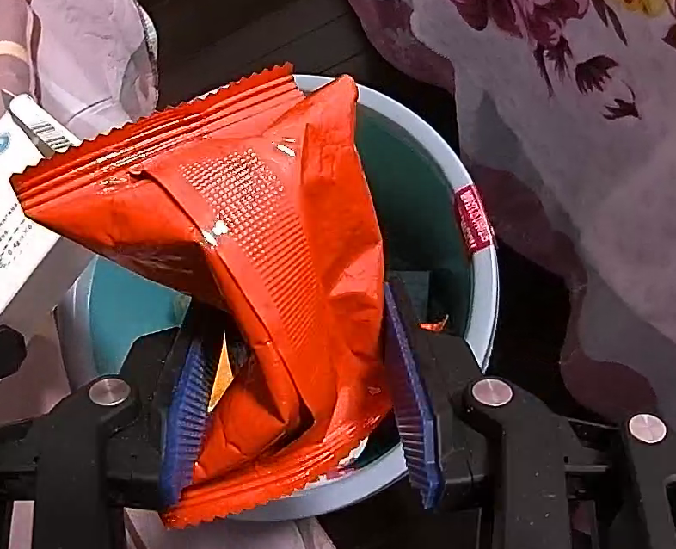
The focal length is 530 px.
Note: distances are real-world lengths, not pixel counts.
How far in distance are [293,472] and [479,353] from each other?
0.137 m

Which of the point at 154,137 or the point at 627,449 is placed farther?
the point at 154,137

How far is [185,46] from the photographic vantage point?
3.084ft

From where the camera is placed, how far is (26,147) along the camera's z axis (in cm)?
15.7

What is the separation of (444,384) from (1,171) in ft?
0.521

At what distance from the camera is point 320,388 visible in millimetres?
100

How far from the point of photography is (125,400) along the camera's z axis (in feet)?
0.251

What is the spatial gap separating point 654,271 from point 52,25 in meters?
0.464

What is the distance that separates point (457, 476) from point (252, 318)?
0.042 metres

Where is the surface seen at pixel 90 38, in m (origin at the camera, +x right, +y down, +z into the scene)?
(-0.243, -0.223, 0.439)

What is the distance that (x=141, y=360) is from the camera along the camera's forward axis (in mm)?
89

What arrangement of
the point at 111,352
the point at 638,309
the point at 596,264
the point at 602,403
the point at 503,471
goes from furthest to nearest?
the point at 602,403
the point at 111,352
the point at 596,264
the point at 638,309
the point at 503,471

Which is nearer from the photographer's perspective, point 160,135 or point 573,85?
point 160,135

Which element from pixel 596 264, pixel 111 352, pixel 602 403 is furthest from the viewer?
pixel 602 403

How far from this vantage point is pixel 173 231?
0.276 feet

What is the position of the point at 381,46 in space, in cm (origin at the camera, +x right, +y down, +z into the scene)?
(5.2, -25.6, 56.0)

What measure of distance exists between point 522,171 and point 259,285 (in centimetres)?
31.5

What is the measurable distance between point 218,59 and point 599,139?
840mm

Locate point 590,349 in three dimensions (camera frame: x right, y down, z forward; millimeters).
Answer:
(179, 61, 348)

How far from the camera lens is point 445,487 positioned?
0.228 feet

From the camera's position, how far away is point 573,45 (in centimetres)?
20.8

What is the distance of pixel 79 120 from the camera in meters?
0.374

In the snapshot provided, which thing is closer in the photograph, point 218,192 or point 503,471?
point 503,471
